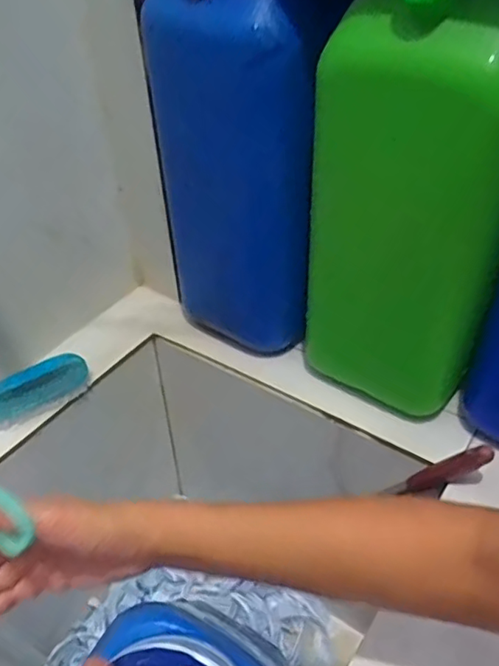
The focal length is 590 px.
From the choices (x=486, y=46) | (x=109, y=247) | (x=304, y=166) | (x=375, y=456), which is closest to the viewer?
(x=486, y=46)

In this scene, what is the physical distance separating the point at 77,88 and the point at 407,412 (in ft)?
1.693

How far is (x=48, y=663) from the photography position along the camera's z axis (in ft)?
2.593

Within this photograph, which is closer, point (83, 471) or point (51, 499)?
point (51, 499)

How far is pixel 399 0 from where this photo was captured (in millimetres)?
415

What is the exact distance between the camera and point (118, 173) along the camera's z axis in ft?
2.416

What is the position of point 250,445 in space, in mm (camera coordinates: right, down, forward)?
(2, 165, 848)

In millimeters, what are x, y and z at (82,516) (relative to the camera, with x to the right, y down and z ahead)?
(-101, 112, 347)

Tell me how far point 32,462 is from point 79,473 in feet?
0.234

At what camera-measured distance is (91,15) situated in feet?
2.017

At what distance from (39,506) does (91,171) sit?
516 millimetres

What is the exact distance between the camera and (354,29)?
1.468 ft

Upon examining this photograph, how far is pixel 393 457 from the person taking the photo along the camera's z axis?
0.624 m

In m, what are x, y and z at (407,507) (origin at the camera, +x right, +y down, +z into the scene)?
(0.098, 0.108, 0.358)

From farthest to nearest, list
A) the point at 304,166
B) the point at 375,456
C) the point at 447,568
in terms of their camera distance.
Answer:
the point at 375,456 > the point at 304,166 > the point at 447,568

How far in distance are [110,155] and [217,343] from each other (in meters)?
0.259

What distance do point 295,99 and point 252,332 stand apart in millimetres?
274

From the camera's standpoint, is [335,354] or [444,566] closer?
[444,566]

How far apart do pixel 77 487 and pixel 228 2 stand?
27.30 inches

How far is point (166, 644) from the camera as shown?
374mm

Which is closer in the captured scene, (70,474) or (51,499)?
(51,499)

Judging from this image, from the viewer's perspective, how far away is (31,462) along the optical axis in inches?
34.39

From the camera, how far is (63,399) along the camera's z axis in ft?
2.180
